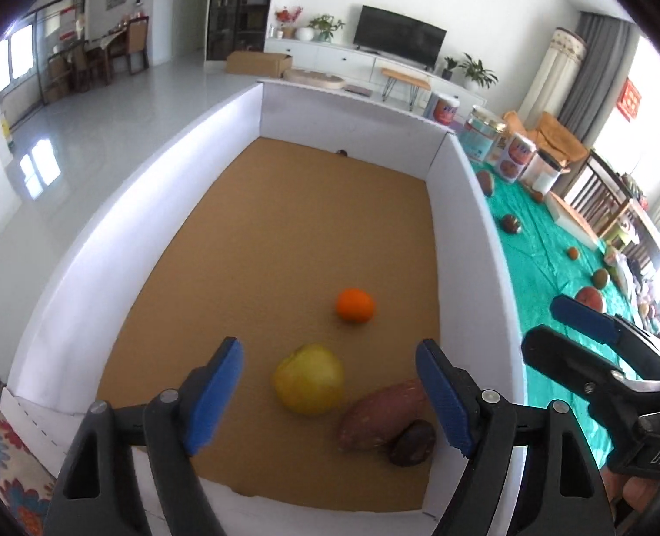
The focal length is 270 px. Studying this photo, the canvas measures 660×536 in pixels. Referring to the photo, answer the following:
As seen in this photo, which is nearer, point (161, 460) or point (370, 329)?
point (161, 460)

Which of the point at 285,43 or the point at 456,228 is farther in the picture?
the point at 285,43

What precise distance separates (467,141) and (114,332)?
676mm

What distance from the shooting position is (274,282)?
24.3 centimetres

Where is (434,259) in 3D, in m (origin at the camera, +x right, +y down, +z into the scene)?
(0.123, -0.010, 0.300)

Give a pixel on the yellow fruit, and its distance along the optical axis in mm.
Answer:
(308, 380), 162 mm

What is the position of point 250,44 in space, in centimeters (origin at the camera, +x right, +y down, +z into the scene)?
(-87.0, -247.1, 210.5)

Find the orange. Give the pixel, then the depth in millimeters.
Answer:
[354,304], 226 millimeters

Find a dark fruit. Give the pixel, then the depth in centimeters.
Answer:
(412, 443), 15.5 centimeters

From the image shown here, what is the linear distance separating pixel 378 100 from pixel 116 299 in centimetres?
259.6

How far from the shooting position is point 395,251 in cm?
29.4

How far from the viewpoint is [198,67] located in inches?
91.85

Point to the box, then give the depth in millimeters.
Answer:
[471, 208], 237 millimeters

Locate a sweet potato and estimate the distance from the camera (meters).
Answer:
(381, 415), 0.162 meters

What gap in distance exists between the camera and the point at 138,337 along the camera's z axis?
18.2cm

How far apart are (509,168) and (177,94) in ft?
8.555

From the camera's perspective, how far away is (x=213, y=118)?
0.242 meters

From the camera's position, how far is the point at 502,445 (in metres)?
0.050

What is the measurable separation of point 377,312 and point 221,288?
145mm

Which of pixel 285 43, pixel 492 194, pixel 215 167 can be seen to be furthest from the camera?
pixel 285 43

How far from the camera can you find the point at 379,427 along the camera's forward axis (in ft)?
0.523

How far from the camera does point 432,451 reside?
0.172m
